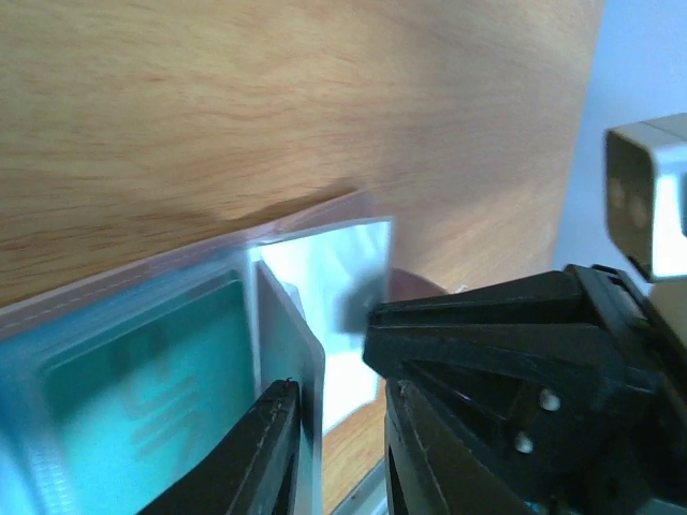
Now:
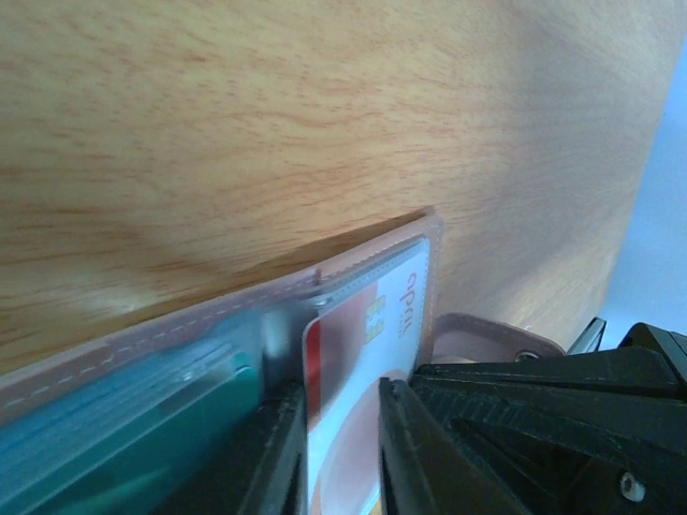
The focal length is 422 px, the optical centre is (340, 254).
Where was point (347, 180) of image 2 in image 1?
[273, 158]
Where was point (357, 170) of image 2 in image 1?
[281, 150]
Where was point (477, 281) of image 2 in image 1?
[402, 241]
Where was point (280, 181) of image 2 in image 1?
[221, 159]
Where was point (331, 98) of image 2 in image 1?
[254, 99]
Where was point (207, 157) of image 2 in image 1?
[168, 143]
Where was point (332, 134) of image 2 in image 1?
[258, 125]
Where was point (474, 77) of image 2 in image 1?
[375, 77]
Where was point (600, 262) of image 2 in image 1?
[538, 232]
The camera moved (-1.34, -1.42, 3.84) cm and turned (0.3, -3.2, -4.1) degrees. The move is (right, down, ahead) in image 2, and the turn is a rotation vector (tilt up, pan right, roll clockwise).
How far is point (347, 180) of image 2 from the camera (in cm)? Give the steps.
Match in image 1: (273, 158)
Lens distortion: small
With the camera's turn undone = (273, 158) rotated by (-0.3, 3.2, 4.1) degrees = (304, 157)
Shift in x = 304 − 347 = -43 px
Pixels from centre = 304 − 340 = -36 px
Depth = (focal length × move right − pixels from centre × move ahead) / shift = (422 × (-1.34) − (-36) × 3.84) / (-43) = (-565.48 − (-138.24)) / (-43) = -427.24 / (-43) = 9.9 cm
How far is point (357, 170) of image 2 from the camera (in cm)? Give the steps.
Match in image 1: (281, 150)
Lens distortion: small
With the camera's turn undone = (281, 150) rotated by (-0.3, 3.2, 4.1) degrees = (312, 150)
Shift in x = 312 − 357 = -45 px
Pixels from centre = 312 − 340 = -28 px
Depth = (focal length × move right − pixels from centre × move ahead) / shift = (422 × (-1.34) − (-28) × 3.84) / (-45) = (-565.48 − (-107.52)) / (-45) = -457.96 / (-45) = 10.2 cm
